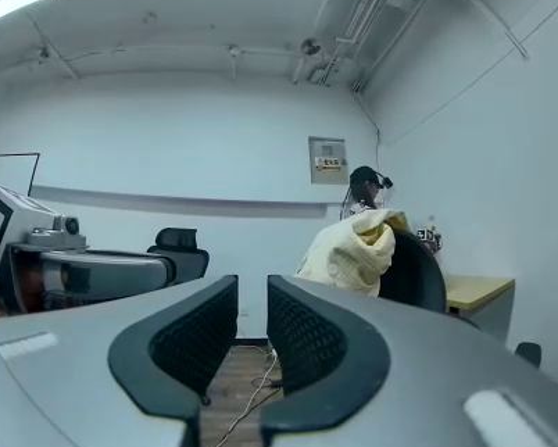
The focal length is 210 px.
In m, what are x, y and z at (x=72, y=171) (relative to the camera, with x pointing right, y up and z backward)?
(-2.478, 0.496, -1.782)

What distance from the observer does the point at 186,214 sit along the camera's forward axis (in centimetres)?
210.8

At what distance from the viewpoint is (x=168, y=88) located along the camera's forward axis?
2009 millimetres

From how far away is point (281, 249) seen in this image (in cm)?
226.5

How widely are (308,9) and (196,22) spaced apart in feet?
4.17

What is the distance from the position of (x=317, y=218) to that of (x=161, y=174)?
5.813 feet

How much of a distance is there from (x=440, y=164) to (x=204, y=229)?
2381mm

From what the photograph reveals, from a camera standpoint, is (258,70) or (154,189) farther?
(258,70)

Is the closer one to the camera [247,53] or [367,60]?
[247,53]

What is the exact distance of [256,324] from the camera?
2202 millimetres

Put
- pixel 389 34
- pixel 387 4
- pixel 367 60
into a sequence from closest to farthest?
1. pixel 387 4
2. pixel 389 34
3. pixel 367 60

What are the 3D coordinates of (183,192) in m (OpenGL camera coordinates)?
(-0.990, 0.301, -2.035)

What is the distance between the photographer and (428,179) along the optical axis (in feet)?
6.02

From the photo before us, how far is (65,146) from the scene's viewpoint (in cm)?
174.8

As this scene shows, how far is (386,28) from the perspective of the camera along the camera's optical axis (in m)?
1.66

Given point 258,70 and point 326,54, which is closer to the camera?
point 326,54

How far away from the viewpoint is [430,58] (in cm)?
139.9

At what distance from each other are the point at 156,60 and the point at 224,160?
163.7 centimetres

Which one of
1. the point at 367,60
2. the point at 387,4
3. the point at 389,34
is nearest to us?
the point at 387,4

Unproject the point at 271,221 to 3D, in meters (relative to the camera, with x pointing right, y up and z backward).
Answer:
(-0.080, 0.020, -2.256)

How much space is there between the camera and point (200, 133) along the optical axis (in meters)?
2.07

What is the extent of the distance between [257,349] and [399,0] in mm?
3825

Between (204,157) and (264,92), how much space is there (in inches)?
43.93
